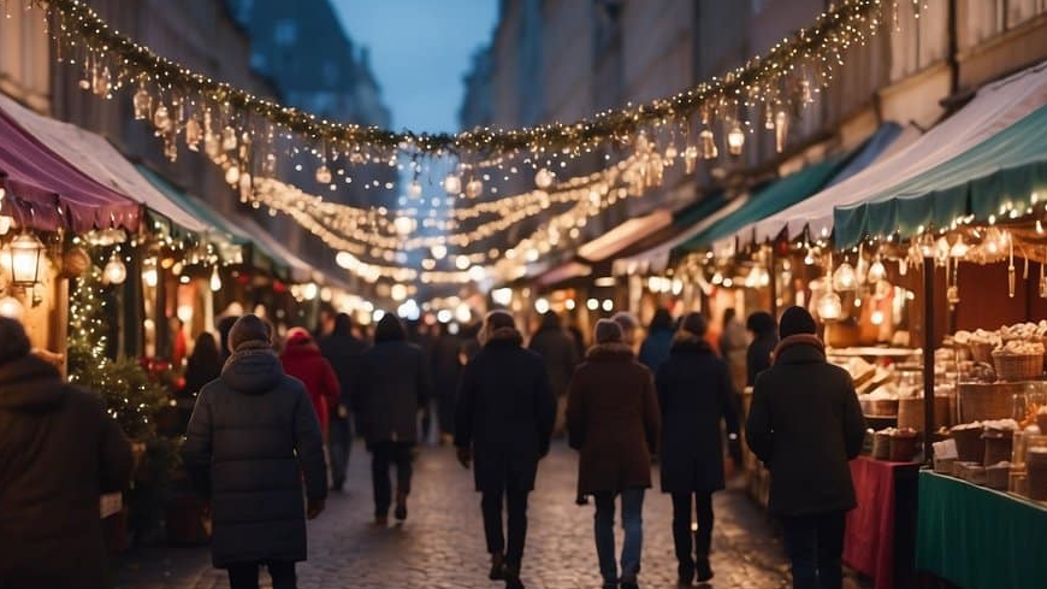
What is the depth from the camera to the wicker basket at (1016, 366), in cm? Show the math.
Opposite edges: (994, 367), (1043, 367)
True span parallel to the image plane ≈ 33.2 cm
Span in the image = 1043 - 994 = 49 px
Focal length ≈ 1950 px
Distance = focal length × true span / span in the image = 1950 × 33.2 / 49 = 1321.2 cm
